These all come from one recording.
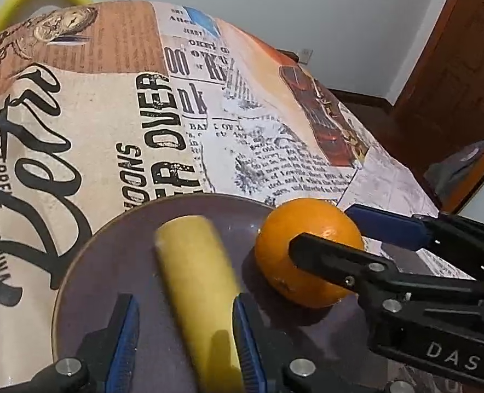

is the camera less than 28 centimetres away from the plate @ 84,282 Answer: yes
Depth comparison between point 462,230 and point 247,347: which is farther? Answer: point 462,230
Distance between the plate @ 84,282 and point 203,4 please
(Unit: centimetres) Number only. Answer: 140.3
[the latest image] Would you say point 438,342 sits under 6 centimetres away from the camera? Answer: no
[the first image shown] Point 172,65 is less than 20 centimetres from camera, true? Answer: no
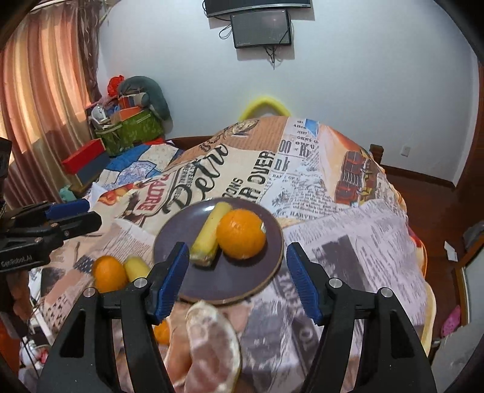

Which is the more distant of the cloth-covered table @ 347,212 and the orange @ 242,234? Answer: cloth-covered table
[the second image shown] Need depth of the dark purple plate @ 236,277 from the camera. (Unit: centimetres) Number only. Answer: 22.8
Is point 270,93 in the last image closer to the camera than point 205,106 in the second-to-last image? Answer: no
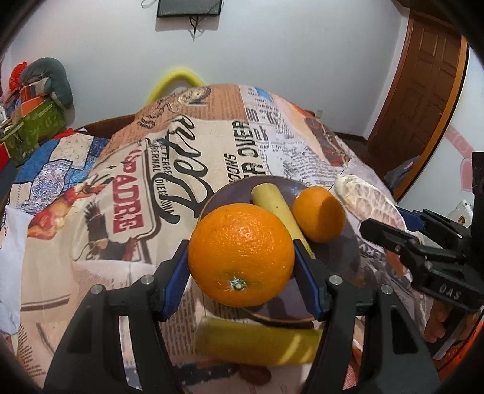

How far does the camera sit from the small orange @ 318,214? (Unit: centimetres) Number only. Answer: 17.9
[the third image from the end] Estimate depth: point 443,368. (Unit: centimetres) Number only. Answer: 8.8
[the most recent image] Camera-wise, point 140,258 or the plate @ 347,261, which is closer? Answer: point 140,258
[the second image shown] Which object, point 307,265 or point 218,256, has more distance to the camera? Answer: point 218,256
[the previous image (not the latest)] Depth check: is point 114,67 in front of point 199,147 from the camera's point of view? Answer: no
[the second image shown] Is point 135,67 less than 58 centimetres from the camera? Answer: no
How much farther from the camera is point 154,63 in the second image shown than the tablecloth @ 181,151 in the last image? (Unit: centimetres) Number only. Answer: 91.7
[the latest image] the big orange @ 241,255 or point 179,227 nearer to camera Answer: big orange @ 241,255
